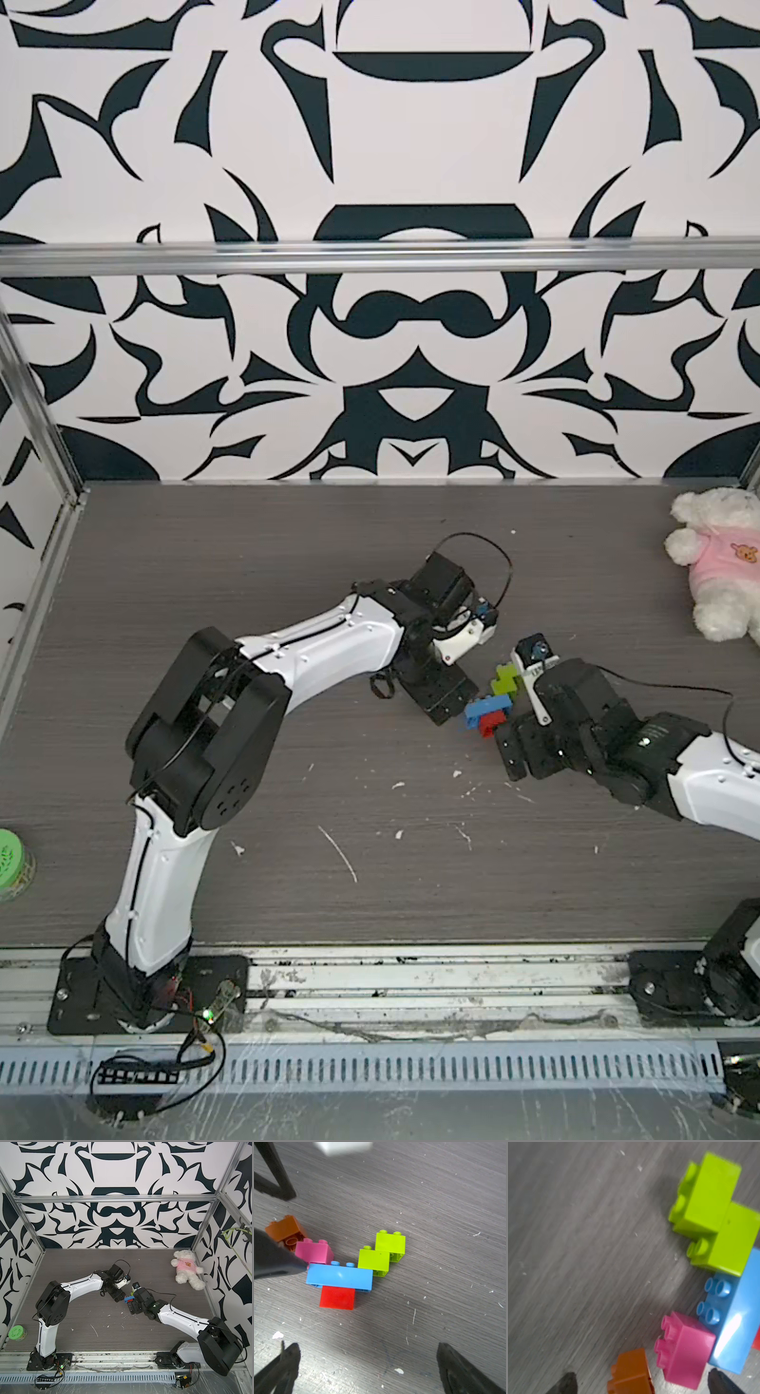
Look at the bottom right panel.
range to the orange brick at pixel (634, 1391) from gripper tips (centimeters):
0.7
